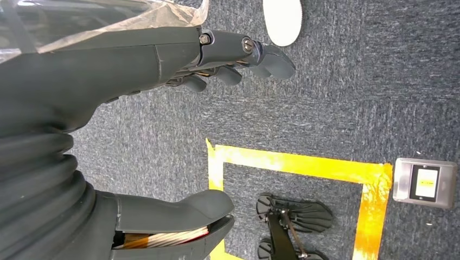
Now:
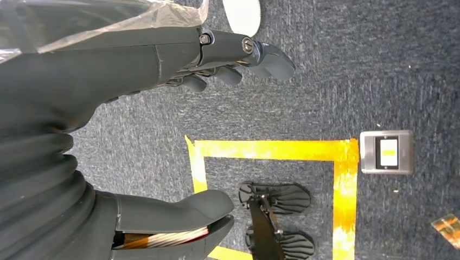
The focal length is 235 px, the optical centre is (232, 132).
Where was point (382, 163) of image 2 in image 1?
[417, 193]
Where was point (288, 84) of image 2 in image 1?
[323, 99]
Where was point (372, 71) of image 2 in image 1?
[419, 95]
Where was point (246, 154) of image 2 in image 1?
[269, 165]
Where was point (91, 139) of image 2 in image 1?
[108, 130]
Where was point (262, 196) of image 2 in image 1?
[282, 211]
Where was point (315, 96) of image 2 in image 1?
[351, 114]
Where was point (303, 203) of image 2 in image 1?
[324, 223]
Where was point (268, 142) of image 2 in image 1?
[293, 156]
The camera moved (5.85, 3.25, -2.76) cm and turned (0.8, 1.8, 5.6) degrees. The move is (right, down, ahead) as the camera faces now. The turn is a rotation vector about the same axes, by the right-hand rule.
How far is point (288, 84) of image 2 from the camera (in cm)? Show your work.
In image 1: (323, 99)
Lens distortion: small
Corrected for the turn = (323, 99) rotated by (-0.8, -1.8, -5.6) degrees = (311, 94)
Disparity in x = 311 - 288 = 23 px
Pixels from centre = 311 - 232 = 79 px
Depth = (focal length * move right - pixels from centre * move ahead) / disparity = (235 * 5.85 - 79 * (-2.76)) / 23 = (1374.75 - (-218.04)) / 23 = 1592.79 / 23 = 69.3 cm
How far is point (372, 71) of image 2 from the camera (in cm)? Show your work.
In image 1: (419, 95)
Lens distortion: small
Corrected for the turn = (419, 95) rotated by (-0.8, -1.8, -5.6) degrees = (403, 82)
Disparity in x = 403 - 372 = 31 px
Pixels from centre = 403 - 232 = 171 px
Depth = (focal length * move right - pixels from centre * move ahead) / disparity = (235 * 5.85 - 171 * (-2.76)) / 31 = (1374.75 - (-471.96)) / 31 = 1846.71 / 31 = 59.6 cm
